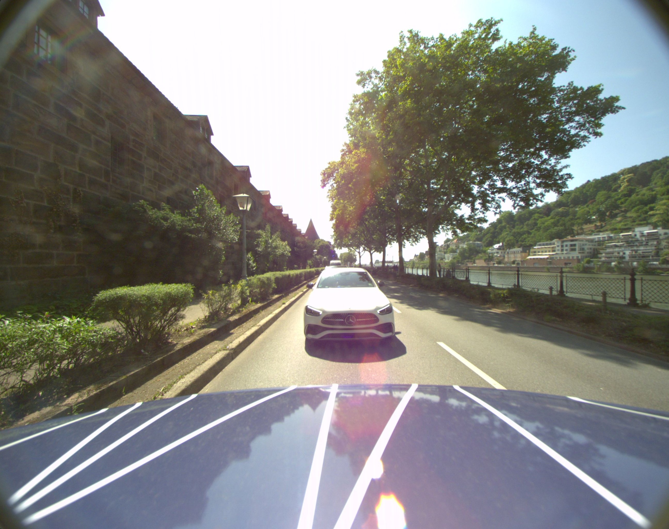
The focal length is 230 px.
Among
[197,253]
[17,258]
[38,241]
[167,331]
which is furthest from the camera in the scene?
[197,253]

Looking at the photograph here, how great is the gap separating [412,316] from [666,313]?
323 inches

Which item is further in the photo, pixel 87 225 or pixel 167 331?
pixel 87 225

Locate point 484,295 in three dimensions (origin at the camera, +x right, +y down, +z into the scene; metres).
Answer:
(5.96, 1.13, 9.44)

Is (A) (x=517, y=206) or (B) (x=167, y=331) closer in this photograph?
(B) (x=167, y=331)

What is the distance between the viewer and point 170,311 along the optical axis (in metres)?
3.42

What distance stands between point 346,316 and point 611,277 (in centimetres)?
1076

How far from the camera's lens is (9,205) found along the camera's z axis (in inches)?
221

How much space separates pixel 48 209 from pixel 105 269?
2.02m

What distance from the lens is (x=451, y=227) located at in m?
31.3

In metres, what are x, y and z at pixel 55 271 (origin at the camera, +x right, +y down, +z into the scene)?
(-7.78, 0.12, 6.53)

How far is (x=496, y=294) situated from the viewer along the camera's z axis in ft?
28.6

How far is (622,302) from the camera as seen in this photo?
27.2ft

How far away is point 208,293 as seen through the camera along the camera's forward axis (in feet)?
37.2

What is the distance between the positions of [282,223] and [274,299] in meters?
28.0

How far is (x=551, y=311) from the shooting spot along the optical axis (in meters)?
6.45

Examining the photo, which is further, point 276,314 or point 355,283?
point 276,314

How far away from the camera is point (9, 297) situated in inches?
218

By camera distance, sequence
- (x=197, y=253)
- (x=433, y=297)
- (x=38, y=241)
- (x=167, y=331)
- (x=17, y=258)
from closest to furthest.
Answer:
(x=167, y=331) < (x=17, y=258) < (x=38, y=241) < (x=197, y=253) < (x=433, y=297)

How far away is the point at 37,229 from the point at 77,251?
1.11 metres

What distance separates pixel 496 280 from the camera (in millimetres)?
14993

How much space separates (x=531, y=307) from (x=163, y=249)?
1268cm

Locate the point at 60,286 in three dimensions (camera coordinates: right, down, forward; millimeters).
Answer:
(-7805, 540, 6664)
